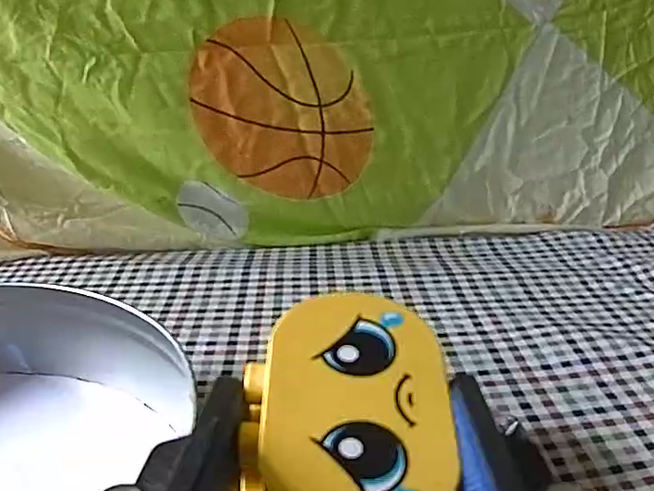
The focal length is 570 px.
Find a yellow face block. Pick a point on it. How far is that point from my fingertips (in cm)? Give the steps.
Where the fingertips would meet: pixel (342, 395), depth ≈ 13.1 cm
Yellow face block: pixel (357, 440), depth ≈ 10.2 cm
Ahead = object depth - fingertip depth = 10.2 - 13.1 = -2.9 cm
Right of the fingertips ≈ 0.3 cm
Down from the fingertips ≈ 0.1 cm
Distance = √(ahead² + right² + down²) = √((-2.9)² + 0.3² + 0.1²) = 2.9 cm
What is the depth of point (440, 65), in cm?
46.3
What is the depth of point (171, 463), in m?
0.085
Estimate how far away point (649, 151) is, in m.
0.525
